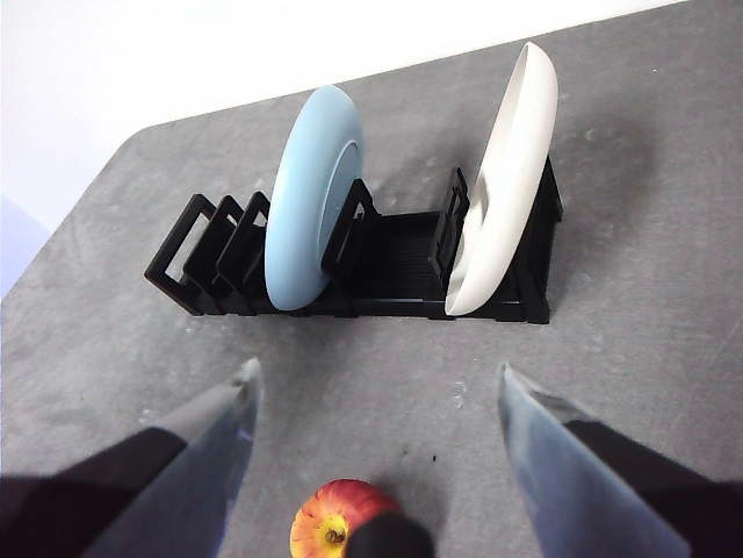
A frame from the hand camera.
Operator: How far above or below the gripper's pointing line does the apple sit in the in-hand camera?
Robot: 0.177 meters down
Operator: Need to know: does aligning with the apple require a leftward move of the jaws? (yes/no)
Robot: Yes
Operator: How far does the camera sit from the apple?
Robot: 0.326 meters
